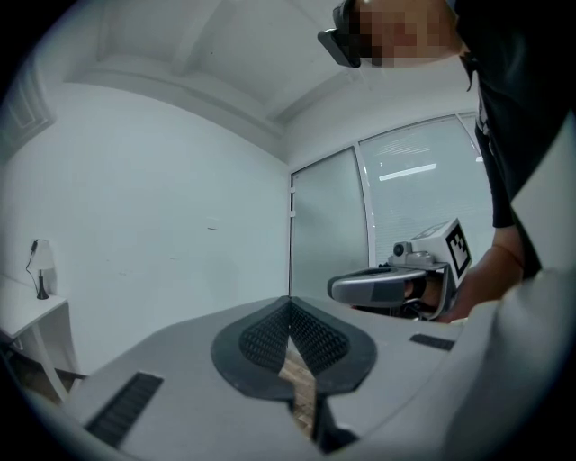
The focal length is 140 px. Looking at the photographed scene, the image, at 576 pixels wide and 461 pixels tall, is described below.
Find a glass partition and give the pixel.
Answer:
(328,225)

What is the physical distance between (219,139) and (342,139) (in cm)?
144.3

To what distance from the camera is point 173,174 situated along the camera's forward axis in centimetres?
90.1

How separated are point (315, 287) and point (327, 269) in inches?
9.96

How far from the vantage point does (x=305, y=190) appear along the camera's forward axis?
1.703 m

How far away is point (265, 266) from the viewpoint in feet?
4.852

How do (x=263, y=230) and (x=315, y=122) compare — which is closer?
(x=263, y=230)

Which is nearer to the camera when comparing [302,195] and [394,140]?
[394,140]

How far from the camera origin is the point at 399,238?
3.035 ft

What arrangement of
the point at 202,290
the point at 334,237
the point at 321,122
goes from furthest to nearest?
1. the point at 321,122
2. the point at 334,237
3. the point at 202,290

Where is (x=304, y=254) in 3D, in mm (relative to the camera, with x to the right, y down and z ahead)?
(199, 287, 1576)

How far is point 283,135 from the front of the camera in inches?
87.79

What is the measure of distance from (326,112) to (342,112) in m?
0.301

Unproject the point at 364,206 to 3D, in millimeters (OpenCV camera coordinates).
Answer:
(719, -221, 1172)

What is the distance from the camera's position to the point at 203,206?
1089 mm

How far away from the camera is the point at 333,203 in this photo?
1407mm

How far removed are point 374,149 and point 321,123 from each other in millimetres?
1033

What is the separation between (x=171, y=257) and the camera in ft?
2.827
